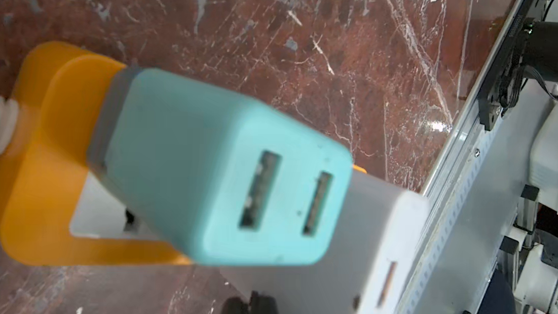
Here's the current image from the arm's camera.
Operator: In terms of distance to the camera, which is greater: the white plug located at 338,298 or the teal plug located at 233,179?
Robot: The white plug
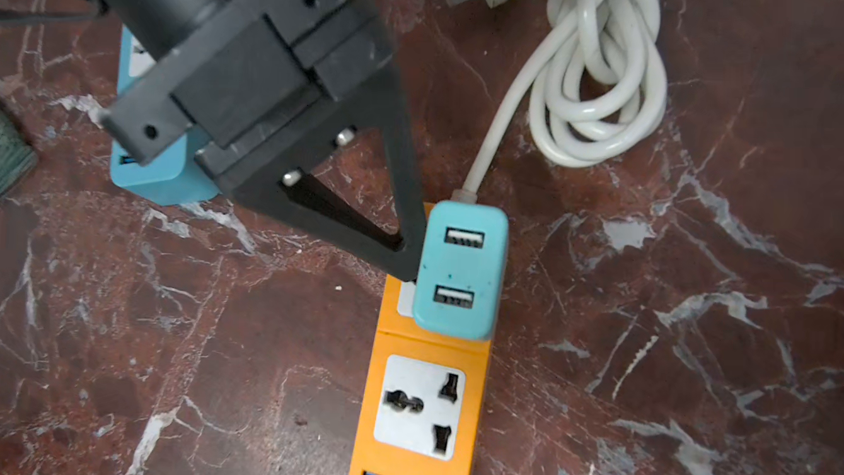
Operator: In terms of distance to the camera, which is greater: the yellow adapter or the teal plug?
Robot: The yellow adapter
